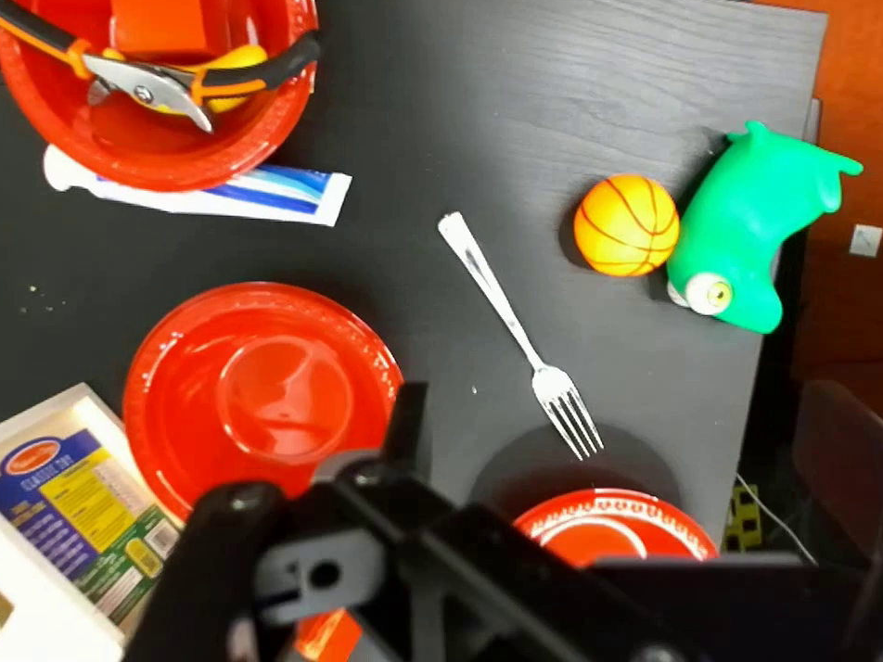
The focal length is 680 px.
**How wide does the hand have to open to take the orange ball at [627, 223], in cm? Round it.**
Just about 6 centimetres.

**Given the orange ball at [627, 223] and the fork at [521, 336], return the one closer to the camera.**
The orange ball sits closer.

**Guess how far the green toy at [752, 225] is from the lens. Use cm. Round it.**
About 40 centimetres from the camera.

